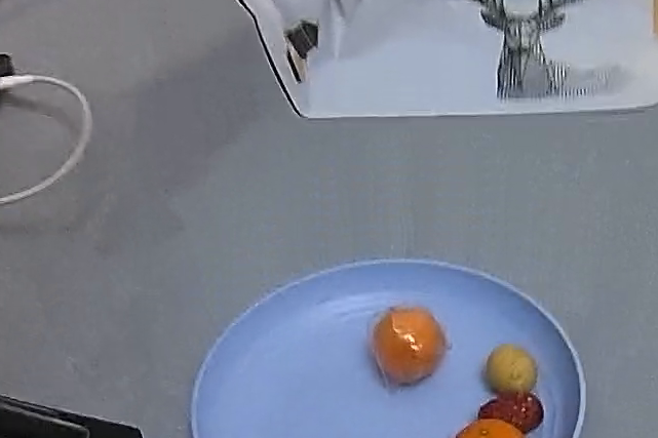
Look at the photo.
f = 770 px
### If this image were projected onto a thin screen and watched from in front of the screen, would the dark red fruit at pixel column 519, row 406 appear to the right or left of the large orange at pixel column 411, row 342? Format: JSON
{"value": "right"}

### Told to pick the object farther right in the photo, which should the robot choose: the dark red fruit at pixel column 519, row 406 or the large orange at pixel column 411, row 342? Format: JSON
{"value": "the dark red fruit"}

